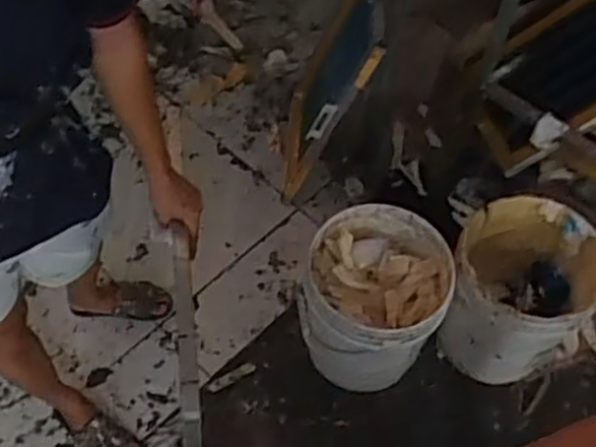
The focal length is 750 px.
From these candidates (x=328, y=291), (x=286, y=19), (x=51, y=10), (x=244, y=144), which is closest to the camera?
(x=51, y=10)

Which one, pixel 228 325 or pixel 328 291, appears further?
pixel 228 325

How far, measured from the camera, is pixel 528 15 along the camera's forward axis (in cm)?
199.9

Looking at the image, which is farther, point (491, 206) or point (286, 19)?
point (286, 19)

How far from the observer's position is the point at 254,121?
7.041ft

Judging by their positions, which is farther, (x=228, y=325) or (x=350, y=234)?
(x=228, y=325)

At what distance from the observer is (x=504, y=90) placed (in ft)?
6.05

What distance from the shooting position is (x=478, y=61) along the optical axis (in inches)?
83.03

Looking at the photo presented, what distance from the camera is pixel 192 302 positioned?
1.83 m

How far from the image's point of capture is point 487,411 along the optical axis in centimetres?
175.3

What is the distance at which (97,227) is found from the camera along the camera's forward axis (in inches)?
44.83

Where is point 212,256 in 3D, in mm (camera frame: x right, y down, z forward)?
(-217, 84, 1890)

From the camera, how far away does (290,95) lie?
2265 mm

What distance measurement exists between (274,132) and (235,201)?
27.0 cm

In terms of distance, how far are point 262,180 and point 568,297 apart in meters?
0.81

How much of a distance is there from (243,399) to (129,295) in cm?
37.2

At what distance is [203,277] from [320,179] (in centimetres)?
43.1

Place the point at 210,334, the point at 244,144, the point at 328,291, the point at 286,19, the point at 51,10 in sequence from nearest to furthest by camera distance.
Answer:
the point at 51,10 < the point at 328,291 < the point at 210,334 < the point at 244,144 < the point at 286,19

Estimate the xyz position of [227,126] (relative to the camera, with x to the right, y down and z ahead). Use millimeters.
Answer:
(-201, -275, 2115)

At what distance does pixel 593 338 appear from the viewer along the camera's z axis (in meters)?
1.81

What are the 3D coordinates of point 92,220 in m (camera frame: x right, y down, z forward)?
(-0.300, -0.005, 1.078)

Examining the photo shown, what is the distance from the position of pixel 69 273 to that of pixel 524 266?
1016 mm

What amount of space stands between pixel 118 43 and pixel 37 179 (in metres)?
0.22
